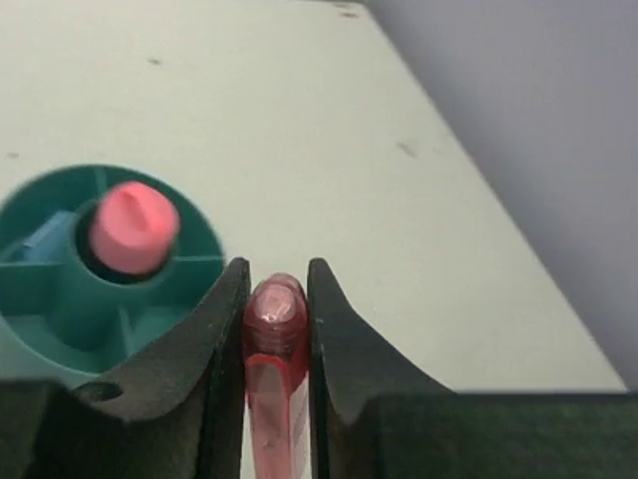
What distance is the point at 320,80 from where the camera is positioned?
739 millimetres

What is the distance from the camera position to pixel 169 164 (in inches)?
22.09

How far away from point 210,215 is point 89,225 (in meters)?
0.207

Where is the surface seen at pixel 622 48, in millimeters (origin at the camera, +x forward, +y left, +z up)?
(668, -333, 209)

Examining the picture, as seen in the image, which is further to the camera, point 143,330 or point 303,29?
point 303,29

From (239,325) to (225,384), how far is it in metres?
0.028

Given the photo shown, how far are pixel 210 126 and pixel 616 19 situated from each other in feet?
1.496

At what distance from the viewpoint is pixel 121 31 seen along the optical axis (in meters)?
0.625

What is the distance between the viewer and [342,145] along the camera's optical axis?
69.1cm

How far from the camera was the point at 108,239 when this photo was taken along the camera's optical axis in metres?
0.327

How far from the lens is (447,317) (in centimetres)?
62.6

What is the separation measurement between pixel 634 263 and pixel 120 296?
58.7 centimetres

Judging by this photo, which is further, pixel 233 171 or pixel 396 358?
pixel 233 171

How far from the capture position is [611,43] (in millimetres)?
676

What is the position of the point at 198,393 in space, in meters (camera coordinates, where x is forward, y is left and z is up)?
(0.079, 0.015, -0.019)

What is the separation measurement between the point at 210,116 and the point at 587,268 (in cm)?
47.6

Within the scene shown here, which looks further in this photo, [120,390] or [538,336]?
[538,336]

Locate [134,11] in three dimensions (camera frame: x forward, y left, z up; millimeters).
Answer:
(650, 199, 245)

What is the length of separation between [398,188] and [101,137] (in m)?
0.325

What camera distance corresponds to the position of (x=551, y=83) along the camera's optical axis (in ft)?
2.424

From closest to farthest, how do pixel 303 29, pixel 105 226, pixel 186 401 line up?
pixel 186 401 < pixel 105 226 < pixel 303 29

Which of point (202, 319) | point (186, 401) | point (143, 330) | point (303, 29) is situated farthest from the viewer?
point (303, 29)

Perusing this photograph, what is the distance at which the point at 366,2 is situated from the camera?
932mm
